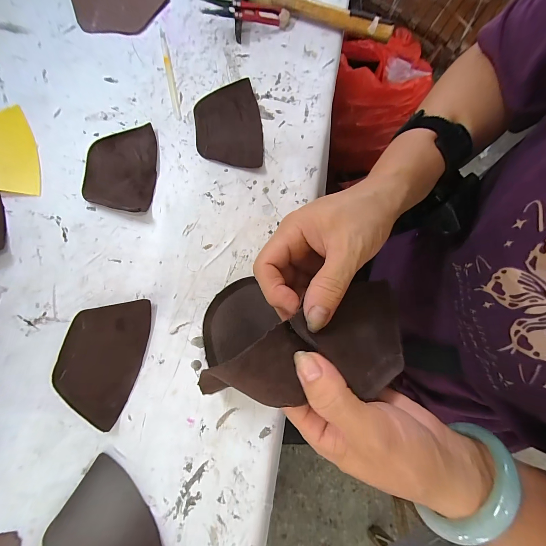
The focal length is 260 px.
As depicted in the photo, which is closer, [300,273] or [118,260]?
[300,273]

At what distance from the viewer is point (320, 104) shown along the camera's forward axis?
302 mm

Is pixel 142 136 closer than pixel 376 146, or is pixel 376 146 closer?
pixel 142 136

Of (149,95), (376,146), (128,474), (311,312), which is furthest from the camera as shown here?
(376,146)

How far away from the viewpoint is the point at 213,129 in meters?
0.290

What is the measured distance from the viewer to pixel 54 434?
23.0 centimetres

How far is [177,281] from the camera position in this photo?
26.0 cm

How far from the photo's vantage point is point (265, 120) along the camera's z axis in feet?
0.978

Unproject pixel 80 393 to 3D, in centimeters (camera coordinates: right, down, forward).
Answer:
(-16.9, 10.6, 23.1)

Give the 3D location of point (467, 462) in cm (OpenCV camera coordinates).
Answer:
(11.7, 11.4, 15.7)

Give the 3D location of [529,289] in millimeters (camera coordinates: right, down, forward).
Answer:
(179, 11, 181)

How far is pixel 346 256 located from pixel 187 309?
0.540 feet

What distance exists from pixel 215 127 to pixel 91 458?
0.341 meters

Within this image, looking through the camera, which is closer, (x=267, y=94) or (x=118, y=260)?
(x=118, y=260)

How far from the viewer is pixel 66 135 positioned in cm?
29.2

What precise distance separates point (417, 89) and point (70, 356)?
29.83 inches

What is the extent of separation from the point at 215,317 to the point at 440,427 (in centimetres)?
18.7

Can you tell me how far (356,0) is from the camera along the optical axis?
0.644 metres

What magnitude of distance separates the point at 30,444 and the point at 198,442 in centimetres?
14.5

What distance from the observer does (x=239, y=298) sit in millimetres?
239

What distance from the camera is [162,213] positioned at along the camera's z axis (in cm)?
27.4

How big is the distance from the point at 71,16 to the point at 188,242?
335 mm

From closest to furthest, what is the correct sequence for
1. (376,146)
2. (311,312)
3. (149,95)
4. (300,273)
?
(311,312) < (300,273) < (149,95) < (376,146)
